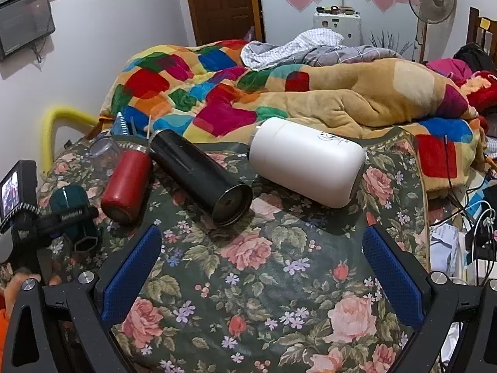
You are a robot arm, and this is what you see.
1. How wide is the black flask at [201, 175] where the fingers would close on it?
About 5.6 centimeters, judging by the image.
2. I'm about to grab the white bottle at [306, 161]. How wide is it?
8.1 centimeters wide.
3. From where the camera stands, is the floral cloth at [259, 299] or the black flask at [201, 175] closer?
Should be the floral cloth.
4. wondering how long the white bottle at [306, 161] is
Roughly 14.0 centimeters.
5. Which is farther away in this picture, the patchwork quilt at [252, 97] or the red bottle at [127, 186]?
I think the patchwork quilt.
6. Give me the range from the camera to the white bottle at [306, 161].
I'd say 26.9 centimeters.
